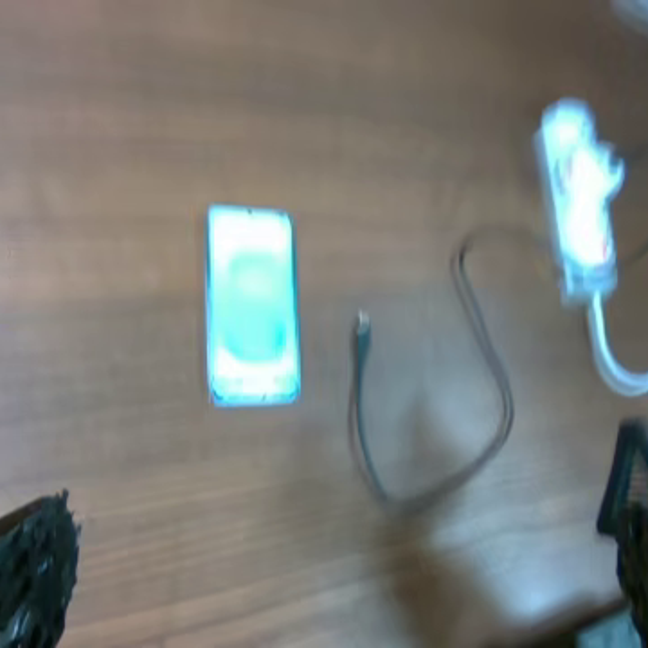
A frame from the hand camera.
* **the phone near (252, 279) lateral side relative to the gripper:** left
* **forward reach from fingertips to the phone near (252, 279):** 36.0 cm
